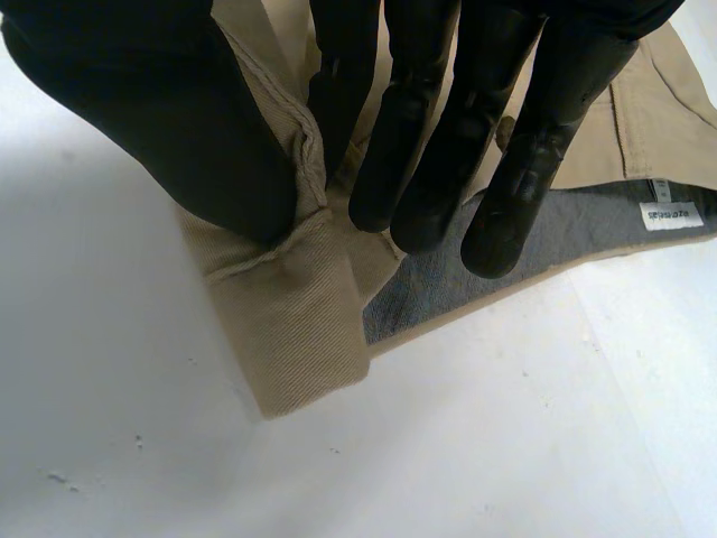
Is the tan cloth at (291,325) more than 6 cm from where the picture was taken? yes
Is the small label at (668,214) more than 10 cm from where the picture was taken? yes
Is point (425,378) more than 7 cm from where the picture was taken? yes
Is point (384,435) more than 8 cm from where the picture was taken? yes
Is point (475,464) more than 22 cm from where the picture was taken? no
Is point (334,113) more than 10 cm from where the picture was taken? yes
